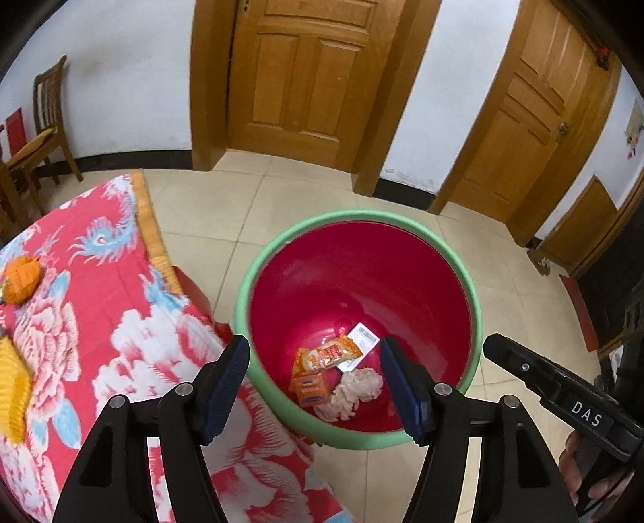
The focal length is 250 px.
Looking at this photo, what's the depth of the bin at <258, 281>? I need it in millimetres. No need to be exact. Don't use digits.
two hundred thirty-one millimetres
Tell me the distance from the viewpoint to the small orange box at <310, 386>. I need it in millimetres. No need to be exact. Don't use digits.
three hundred forty millimetres
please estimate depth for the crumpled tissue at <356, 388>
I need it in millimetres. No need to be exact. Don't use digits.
three hundred sixty-four millimetres
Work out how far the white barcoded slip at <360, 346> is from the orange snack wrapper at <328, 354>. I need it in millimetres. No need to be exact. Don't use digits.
sixty-three millimetres
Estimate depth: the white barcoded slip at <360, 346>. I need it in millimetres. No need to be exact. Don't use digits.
four hundred twenty-one millimetres
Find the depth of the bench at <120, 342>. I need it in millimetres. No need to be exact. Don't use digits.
one hundred thirty-four millimetres
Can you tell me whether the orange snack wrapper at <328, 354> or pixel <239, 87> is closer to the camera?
the orange snack wrapper at <328, 354>
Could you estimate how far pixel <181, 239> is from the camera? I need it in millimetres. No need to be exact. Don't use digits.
eight hundred ninety-six millimetres
